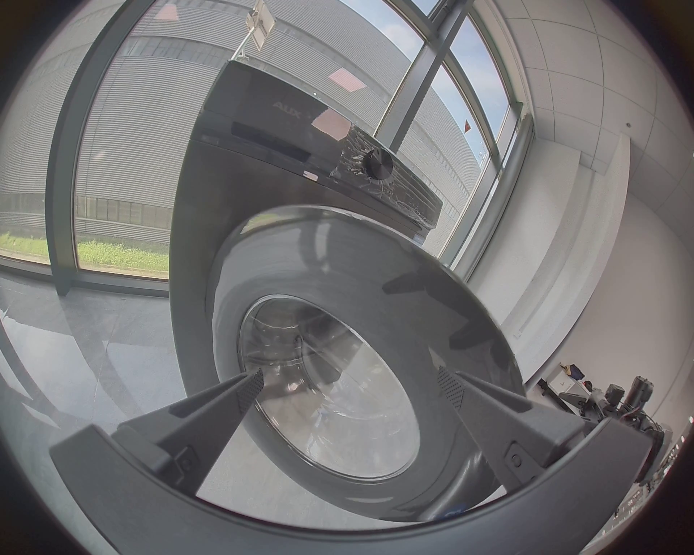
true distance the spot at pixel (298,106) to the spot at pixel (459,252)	89.4 inches
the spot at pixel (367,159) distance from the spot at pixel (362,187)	2.0 inches
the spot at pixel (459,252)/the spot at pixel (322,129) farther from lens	the spot at pixel (459,252)
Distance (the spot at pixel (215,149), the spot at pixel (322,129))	6.1 inches
